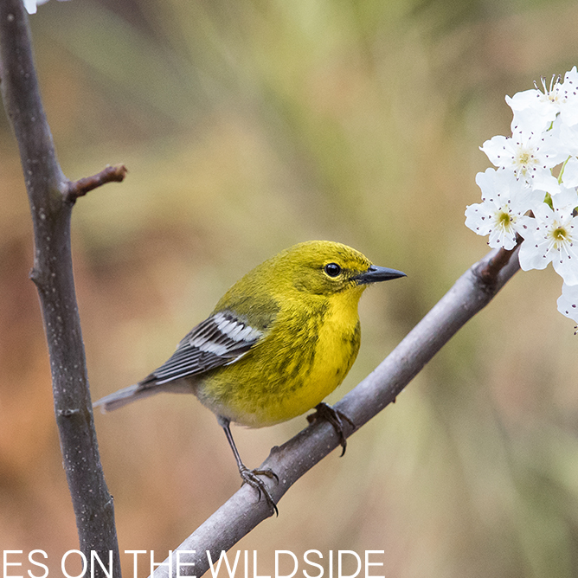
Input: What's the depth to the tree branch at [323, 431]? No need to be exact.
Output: 43 centimetres
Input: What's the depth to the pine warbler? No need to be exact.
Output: 47 centimetres
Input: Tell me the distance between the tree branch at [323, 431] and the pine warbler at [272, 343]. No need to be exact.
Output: 6 centimetres
